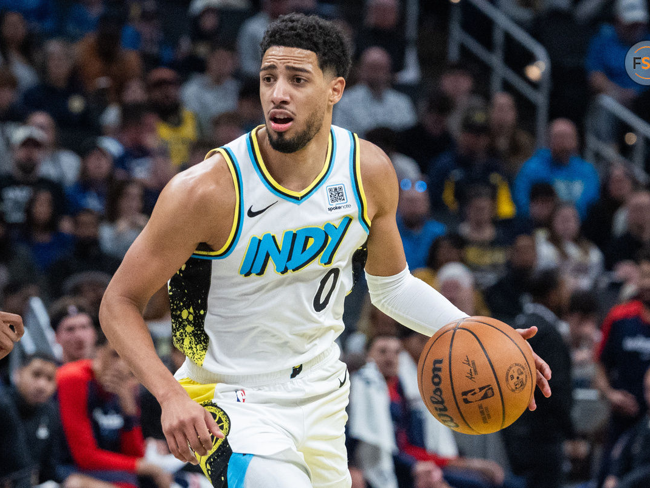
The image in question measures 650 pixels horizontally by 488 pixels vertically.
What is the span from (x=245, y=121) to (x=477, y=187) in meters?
2.78

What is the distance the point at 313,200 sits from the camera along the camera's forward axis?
7.31 meters

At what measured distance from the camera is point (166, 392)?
634 centimetres

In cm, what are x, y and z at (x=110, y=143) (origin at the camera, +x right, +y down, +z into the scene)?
(-211, -99, 1881)

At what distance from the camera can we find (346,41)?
749 centimetres

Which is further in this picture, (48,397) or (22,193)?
(22,193)

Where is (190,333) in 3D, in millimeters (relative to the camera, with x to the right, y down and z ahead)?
(-521, 344, 7352)

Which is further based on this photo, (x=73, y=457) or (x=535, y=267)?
(x=535, y=267)

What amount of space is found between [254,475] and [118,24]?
15798mm

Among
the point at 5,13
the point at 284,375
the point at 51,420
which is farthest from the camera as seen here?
the point at 5,13

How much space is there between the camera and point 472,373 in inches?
296

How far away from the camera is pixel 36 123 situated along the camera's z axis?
18318 mm

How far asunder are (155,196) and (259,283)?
35.2ft

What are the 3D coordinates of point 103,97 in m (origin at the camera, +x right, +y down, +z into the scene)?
(-2.39, -1.58, 20.57)

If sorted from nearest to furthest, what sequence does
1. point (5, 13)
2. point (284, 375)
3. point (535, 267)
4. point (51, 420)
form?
1. point (284, 375)
2. point (51, 420)
3. point (535, 267)
4. point (5, 13)

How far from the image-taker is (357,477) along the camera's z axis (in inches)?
515

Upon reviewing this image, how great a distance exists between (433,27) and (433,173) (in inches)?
228

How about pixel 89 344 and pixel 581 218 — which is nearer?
pixel 89 344

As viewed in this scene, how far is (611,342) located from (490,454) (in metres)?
1.49

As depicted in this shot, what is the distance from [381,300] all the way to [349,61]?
1.25 meters

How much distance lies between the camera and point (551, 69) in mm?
23620

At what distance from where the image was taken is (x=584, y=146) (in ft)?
76.6

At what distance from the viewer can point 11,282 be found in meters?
15.6
